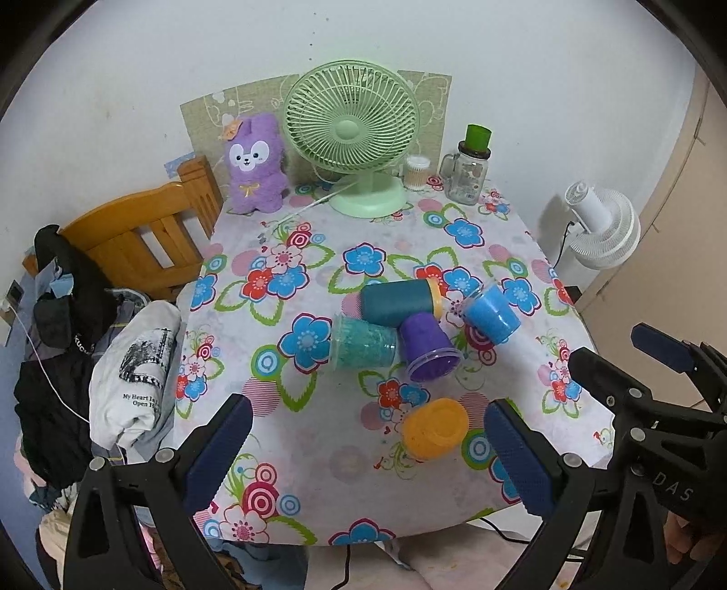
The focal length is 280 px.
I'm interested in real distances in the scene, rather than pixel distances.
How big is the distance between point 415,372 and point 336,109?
385 millimetres

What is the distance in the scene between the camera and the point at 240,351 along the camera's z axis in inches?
15.35

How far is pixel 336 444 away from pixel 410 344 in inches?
6.23

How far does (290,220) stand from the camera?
1.805ft

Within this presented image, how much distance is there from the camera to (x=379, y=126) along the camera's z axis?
0.343 m

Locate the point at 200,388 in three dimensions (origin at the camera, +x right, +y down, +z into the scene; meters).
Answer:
(-0.247, 0.109, 0.355)

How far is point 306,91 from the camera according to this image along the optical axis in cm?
30.3

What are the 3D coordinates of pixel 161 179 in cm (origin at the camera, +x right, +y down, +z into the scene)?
(-52.0, -34.7, 50.2)

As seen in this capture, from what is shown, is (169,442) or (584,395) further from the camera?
(169,442)

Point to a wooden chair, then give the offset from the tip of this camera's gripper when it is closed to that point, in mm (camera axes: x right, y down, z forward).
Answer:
(136, 241), offset (-680, -257, 469)

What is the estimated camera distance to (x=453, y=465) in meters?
0.304

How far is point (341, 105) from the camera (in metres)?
0.312

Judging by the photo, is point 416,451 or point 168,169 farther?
point 168,169

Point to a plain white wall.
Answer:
[136,68]

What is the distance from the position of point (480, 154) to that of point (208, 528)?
2.602ft

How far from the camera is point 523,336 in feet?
1.316

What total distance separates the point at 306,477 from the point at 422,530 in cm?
15.8

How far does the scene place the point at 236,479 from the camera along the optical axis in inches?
11.35

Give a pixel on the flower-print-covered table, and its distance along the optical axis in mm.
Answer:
(318, 454), 315 mm

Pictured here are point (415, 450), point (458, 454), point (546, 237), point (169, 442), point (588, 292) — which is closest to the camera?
point (415, 450)
